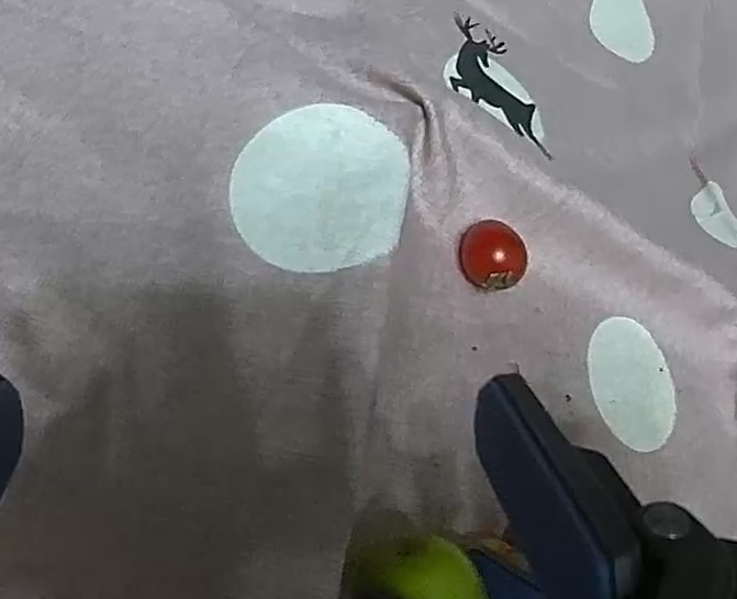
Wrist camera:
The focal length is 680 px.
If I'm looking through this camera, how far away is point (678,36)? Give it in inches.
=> 18.8
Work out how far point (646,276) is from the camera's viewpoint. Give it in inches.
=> 12.7
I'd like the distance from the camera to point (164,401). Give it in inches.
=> 7.3
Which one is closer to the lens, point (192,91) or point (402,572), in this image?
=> point (402,572)
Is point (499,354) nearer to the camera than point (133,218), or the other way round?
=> point (133,218)
